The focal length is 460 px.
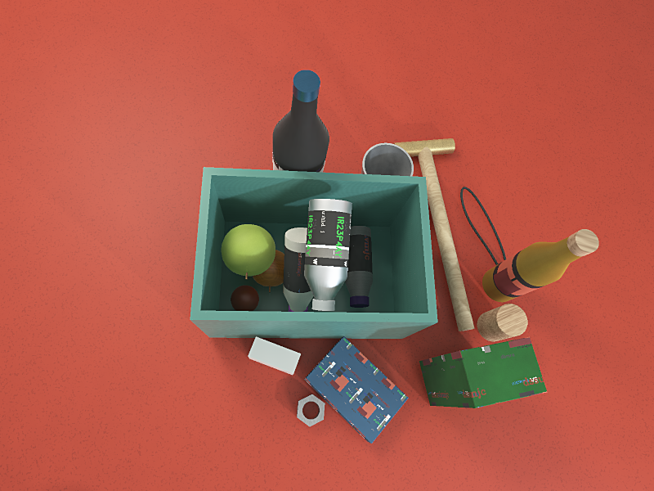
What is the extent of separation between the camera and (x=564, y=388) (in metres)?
0.73

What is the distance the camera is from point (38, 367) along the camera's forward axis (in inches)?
25.90

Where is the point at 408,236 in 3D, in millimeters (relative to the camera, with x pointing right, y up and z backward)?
(119, 14, -667)

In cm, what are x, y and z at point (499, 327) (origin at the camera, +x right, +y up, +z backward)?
(25.6, -12.2, -67.7)

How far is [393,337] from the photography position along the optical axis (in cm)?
70.9

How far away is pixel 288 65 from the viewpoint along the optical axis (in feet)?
2.85

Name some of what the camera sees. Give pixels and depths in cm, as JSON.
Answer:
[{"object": "bottle", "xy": [327, 250], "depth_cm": 57.9}, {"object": "block", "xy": [274, 355], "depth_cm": 65.4}, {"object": "ball", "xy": [244, 299], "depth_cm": 67.5}]

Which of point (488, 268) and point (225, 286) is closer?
point (225, 286)

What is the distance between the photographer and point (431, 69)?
0.90 m

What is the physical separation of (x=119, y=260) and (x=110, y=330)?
0.356 ft

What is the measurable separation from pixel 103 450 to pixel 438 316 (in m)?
0.53

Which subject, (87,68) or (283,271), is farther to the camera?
(87,68)

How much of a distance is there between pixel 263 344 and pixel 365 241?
0.22 metres

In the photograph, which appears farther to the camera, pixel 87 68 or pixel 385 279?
pixel 87 68

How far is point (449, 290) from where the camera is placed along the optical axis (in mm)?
751

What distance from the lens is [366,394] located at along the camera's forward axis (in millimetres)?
661

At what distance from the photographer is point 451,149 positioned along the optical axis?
0.82m

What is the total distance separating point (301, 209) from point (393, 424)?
354 mm
